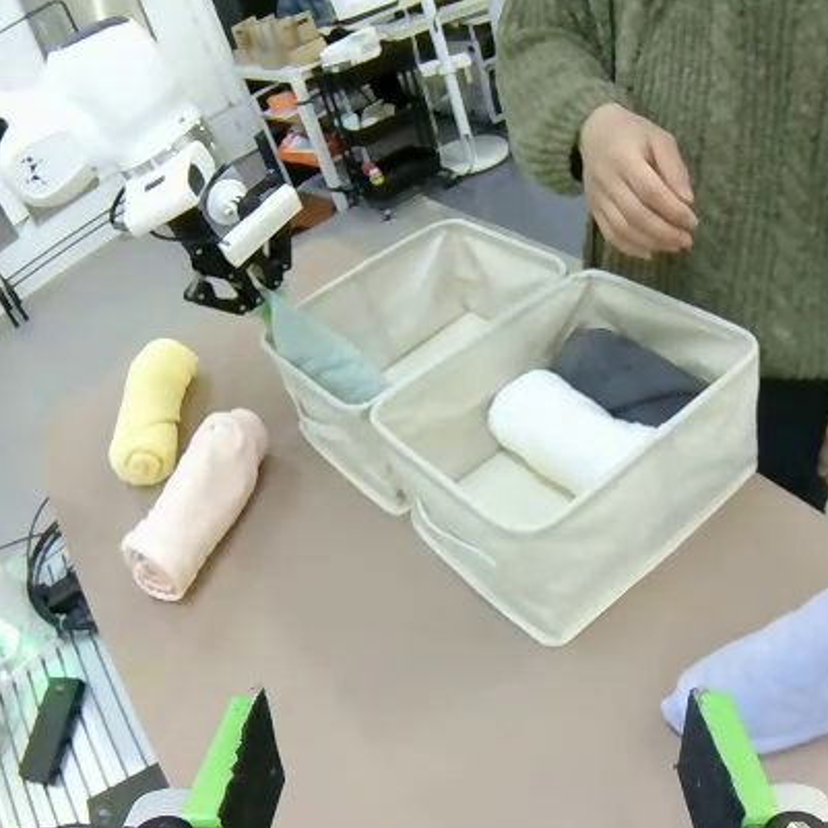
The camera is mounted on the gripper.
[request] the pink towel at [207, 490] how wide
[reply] About 81 millimeters, judging by the image.
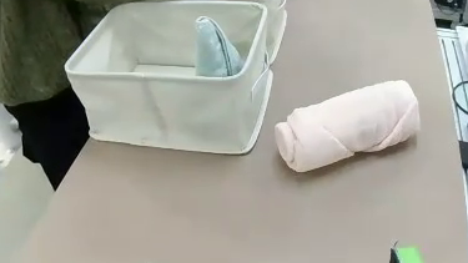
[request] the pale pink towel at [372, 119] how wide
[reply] About 83 millimeters, judging by the image.
